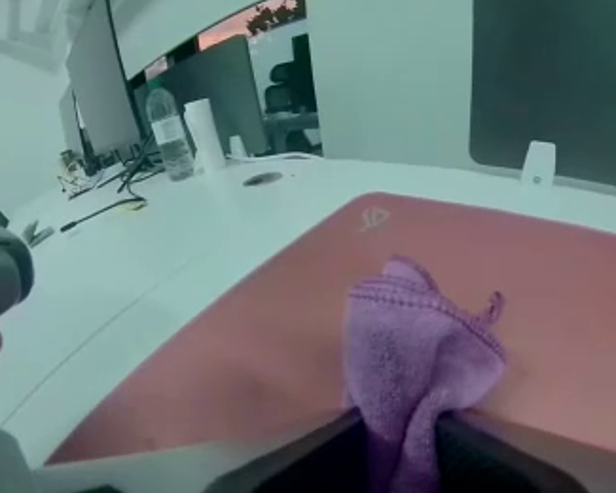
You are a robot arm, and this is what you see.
does pixel (313, 196) exceed 16cm in distance from the camera
1. No
2. Yes
2
What depth would a depth sensor at the camera report for pixel (270, 46)?
1. 92.6cm
2. 23.3cm
3. 184.6cm
4. 46.4cm
1
Work out how much farther pixel (594, 236) lies from the camera than pixel (558, 353) does.
1. 6.6cm
2. 3.1cm
1
I want to know how far pixel (345, 35) is from the camera.
1. 62.6cm
2. 111.2cm
1
So how far away from us is pixel (144, 272) in this picture?
1. 30.7cm
2. 14.3cm
1
Pixel (345, 35) to pixel (313, 196), how far?
1. 52.0cm
2. 33.9cm
1
How far from the camera would you say pixel (209, 349) is?
1. 37.8cm
2. 18.5cm
2
